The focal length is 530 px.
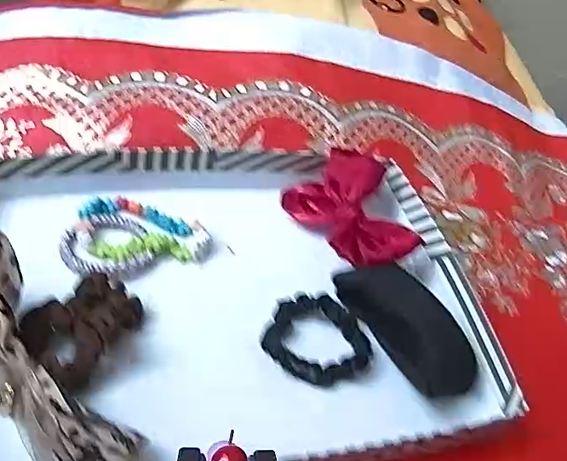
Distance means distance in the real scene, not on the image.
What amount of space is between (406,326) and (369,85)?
0.28 meters

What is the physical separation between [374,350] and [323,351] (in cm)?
3.4

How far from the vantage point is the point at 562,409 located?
0.33 metres

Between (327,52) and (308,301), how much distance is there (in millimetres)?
278

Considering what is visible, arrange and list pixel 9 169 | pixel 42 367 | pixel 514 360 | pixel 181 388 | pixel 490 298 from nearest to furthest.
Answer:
1. pixel 42 367
2. pixel 181 388
3. pixel 9 169
4. pixel 514 360
5. pixel 490 298

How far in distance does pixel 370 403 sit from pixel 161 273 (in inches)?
5.94

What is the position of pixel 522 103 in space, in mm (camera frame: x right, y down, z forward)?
(295, -169, 596)

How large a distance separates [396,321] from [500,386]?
0.260 feet

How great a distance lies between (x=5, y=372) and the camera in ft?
0.76

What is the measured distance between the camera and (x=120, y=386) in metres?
0.26

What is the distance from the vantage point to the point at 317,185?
0.40 metres

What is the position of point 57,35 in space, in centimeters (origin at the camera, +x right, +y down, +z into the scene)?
(-19.7, -18.9, 42.9)

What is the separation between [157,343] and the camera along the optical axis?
286 mm

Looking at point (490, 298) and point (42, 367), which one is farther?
point (490, 298)

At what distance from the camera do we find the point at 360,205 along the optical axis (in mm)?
377

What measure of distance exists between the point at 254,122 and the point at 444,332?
0.23m

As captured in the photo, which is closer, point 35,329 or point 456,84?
point 35,329

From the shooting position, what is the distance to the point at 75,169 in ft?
1.12

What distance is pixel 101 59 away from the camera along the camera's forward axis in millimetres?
430

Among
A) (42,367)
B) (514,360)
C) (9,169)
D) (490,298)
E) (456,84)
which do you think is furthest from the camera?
(456,84)

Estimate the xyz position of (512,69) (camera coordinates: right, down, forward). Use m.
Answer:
(0.317, -0.236, 0.660)

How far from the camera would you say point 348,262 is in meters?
0.34

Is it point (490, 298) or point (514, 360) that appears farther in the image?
point (490, 298)
